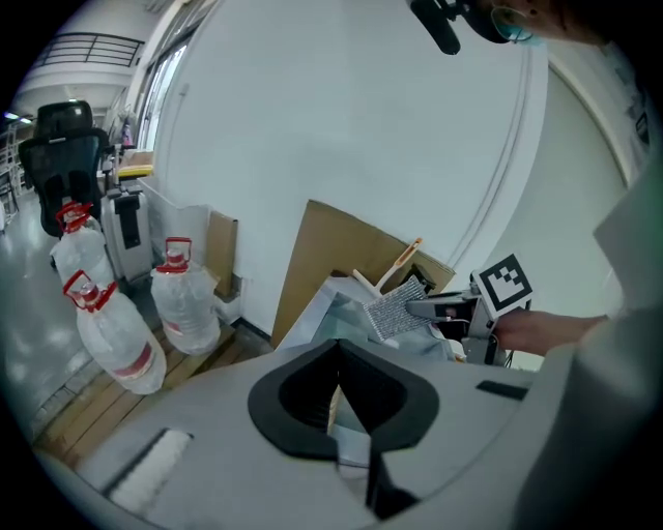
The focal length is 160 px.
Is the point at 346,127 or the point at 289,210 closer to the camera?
the point at 346,127

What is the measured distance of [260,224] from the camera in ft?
2.229

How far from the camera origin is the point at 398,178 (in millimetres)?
465

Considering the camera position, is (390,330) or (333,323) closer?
(390,330)

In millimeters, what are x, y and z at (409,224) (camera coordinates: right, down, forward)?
(265, -138, 505)

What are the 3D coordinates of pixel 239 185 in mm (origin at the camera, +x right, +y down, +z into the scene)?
(-450, -374, 639)

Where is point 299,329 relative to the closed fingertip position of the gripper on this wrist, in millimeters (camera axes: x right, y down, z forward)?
(-81, 90, 209)

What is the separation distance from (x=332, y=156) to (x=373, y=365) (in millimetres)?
609

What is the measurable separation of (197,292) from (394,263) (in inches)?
30.15

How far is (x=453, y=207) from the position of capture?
445 millimetres

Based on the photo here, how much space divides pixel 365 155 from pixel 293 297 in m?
0.676

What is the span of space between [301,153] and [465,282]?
796 mm

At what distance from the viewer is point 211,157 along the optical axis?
0.626 meters

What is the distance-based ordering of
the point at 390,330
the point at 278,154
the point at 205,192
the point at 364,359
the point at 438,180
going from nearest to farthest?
the point at 364,359
the point at 390,330
the point at 438,180
the point at 278,154
the point at 205,192

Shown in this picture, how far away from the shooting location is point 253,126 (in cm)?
51.8

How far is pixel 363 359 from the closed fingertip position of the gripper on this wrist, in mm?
34

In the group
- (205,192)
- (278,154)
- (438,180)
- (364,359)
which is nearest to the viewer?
(364,359)

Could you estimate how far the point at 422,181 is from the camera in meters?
0.446

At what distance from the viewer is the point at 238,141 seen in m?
0.558

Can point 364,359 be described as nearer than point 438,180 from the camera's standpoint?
Yes

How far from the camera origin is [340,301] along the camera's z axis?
1.638ft

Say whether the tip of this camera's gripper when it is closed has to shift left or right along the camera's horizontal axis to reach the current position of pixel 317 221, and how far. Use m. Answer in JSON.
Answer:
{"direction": "left", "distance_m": 0.070}

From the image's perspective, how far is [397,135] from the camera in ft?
1.356

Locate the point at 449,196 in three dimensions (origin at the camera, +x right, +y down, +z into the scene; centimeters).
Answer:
(39.1, -23.0, 43.6)

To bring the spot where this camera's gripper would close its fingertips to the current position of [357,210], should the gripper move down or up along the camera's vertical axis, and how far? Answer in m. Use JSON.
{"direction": "up", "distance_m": 0.243}

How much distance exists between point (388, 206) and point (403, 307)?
371 mm

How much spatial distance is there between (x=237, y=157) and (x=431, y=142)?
2.659 ft
